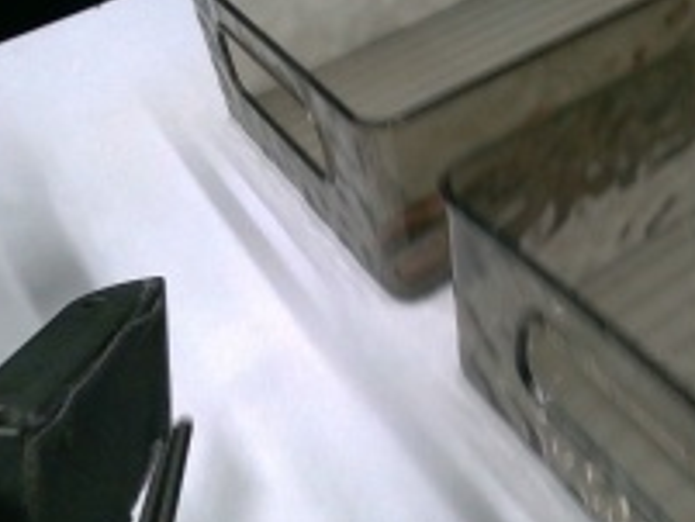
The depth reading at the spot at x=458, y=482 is 21.0 centimeters.
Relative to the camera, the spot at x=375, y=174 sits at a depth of 21.7 centimeters.
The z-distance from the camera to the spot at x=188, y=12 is 42.5 centimeters.
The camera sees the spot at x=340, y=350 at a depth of 24.9 centimeters.
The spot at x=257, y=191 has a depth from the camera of 31.2 centimeters.
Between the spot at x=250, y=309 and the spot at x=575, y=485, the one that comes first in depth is the spot at x=575, y=485.
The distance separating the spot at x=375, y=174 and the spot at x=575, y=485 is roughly 10.1 centimeters.
